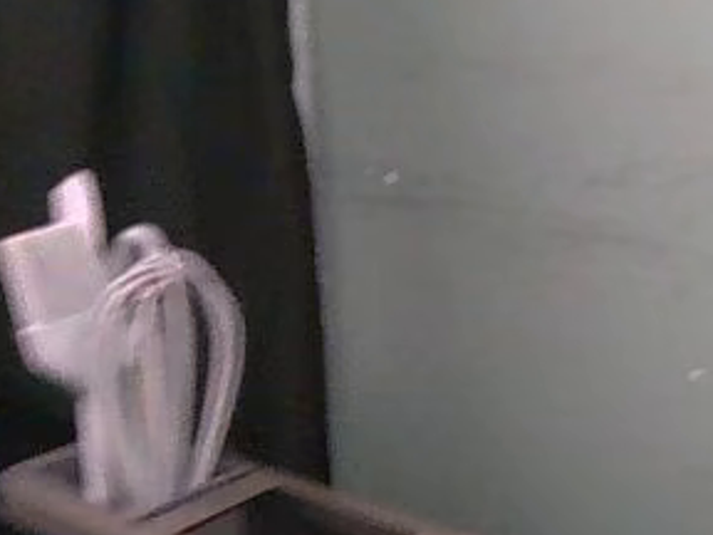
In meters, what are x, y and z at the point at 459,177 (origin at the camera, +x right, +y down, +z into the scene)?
(0.096, -0.083, 0.899)

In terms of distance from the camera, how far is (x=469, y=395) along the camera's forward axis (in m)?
0.938

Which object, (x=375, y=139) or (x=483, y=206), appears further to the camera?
(x=375, y=139)

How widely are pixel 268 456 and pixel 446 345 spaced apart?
22.7cm

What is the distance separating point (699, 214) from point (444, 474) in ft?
1.262

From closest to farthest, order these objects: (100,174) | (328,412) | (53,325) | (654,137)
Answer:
(53,325) → (654,137) → (100,174) → (328,412)

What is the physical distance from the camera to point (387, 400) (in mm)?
1008

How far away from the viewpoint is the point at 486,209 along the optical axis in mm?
885

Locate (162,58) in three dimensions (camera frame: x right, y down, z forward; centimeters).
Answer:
(-17.4, -19.2, 93.5)

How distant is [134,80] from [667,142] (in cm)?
48.4

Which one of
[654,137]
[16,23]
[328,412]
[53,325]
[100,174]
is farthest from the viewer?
[328,412]

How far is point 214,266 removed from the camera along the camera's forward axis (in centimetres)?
100.3

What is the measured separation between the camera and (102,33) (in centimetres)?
90.9

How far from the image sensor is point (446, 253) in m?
0.924

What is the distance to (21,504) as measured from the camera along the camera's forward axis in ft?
1.150

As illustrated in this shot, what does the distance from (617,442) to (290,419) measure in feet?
1.127

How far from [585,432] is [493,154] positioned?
10.38 inches

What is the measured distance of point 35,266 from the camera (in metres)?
0.339

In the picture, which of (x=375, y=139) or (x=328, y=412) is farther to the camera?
(x=328, y=412)

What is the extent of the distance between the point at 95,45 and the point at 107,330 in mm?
628

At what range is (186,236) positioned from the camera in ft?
3.231

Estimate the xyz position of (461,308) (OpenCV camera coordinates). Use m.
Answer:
(0.101, 0.039, 0.925)

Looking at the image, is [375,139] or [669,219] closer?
[669,219]
